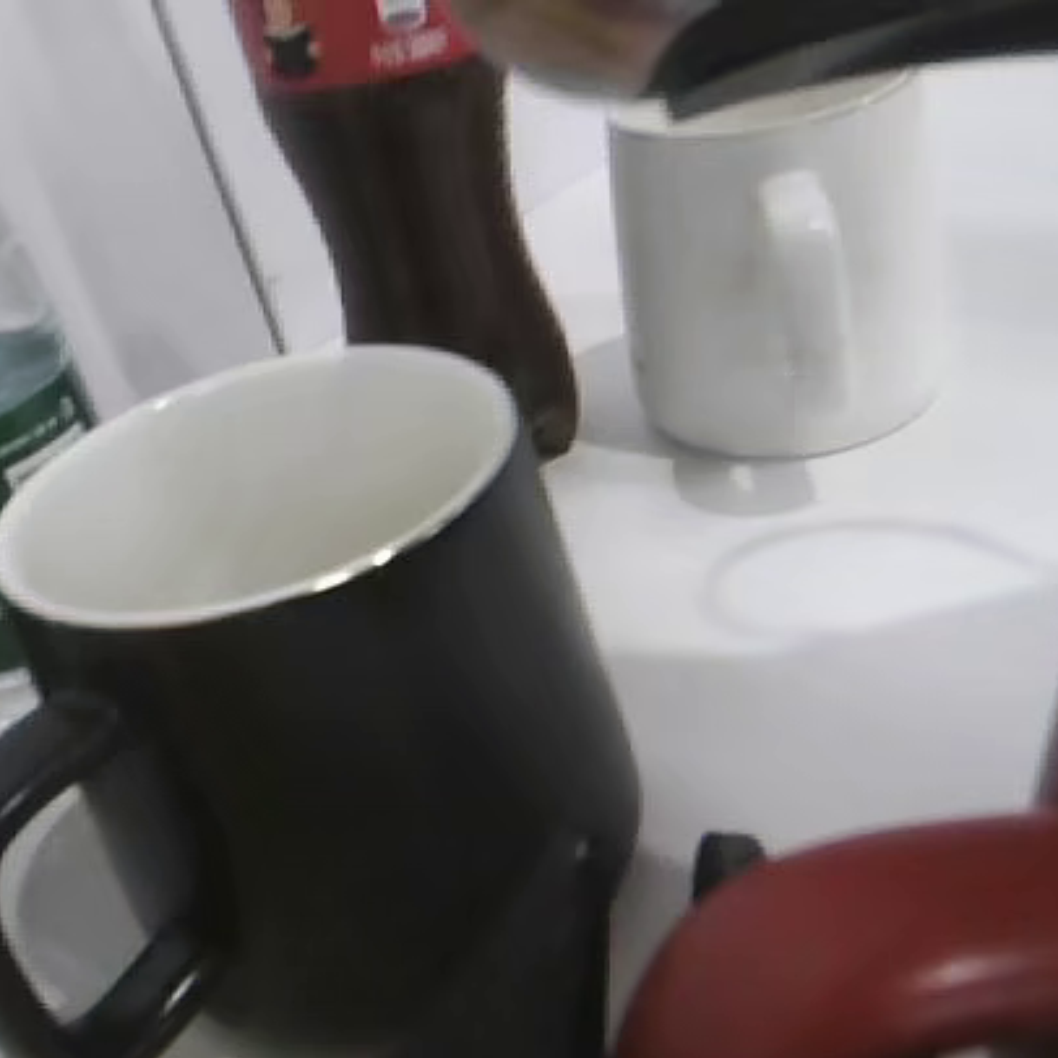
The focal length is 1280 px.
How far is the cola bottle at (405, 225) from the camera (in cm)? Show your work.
Real span: about 4.9 cm
Opposite edges: (328, 250), (512, 191)
Span in the image = sqrt((512 - 328)^2 + (250 - 191)^2) = 193 px
Depth = focal length * real span / span in the image = 1280 * 4.9 / 193 = 32.5 cm
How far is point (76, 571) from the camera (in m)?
0.199
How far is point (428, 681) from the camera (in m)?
0.178
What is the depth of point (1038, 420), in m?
0.333
